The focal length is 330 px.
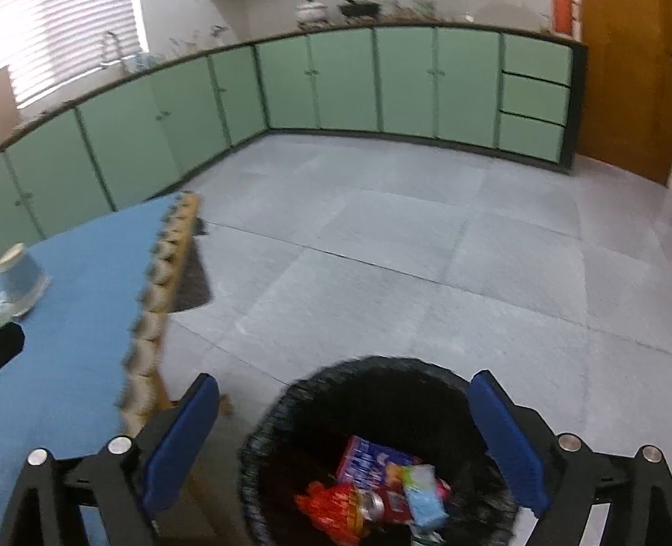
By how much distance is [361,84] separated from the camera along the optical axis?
72.62 inches

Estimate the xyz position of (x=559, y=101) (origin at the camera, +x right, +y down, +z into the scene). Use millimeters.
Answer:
(1169, -919, 1293)

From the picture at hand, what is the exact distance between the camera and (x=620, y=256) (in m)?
0.98

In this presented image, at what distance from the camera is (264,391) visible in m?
0.78

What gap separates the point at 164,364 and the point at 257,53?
2207 mm

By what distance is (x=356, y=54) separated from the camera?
172.0 cm

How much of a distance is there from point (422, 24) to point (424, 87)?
395 mm

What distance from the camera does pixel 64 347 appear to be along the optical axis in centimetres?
24.6

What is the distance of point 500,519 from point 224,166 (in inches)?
86.73

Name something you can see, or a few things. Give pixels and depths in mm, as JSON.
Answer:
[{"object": "black bin", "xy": [279, 454], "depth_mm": 385}, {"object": "red-and-purple packet", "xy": [370, 460], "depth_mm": 500}, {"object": "pale blue carton", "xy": [425, 497], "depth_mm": 399}, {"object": "red can", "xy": [387, 502], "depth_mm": 409}, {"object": "orange wrapper", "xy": [333, 508], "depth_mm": 395}, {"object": "blue mat", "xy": [88, 302], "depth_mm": 291}]

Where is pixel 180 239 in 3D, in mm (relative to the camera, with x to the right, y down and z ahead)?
(-197, -43, 388)

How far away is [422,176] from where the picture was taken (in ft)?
5.15

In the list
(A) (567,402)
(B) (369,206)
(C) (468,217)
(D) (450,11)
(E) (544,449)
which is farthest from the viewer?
(D) (450,11)

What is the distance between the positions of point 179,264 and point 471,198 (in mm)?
1309

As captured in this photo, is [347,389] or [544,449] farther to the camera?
[347,389]

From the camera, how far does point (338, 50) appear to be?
1.75 meters

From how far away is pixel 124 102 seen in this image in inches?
53.14

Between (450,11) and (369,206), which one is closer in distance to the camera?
(369,206)
